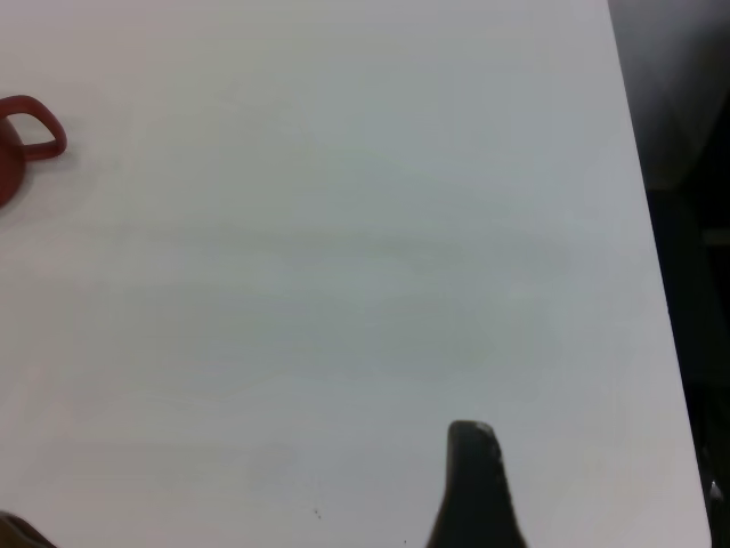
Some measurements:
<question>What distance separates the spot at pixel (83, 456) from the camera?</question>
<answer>459 millimeters</answer>
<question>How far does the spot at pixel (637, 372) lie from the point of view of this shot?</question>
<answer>489 millimeters</answer>
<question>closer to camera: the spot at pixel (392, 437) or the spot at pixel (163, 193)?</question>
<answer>The spot at pixel (392, 437)</answer>
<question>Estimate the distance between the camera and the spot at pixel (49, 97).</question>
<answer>603 millimeters</answer>
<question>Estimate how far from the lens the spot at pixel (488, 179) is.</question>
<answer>566 millimeters</answer>
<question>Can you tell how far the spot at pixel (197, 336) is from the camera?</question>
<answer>499 millimeters</answer>
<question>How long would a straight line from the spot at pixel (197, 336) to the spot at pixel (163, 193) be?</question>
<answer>130 millimeters</answer>
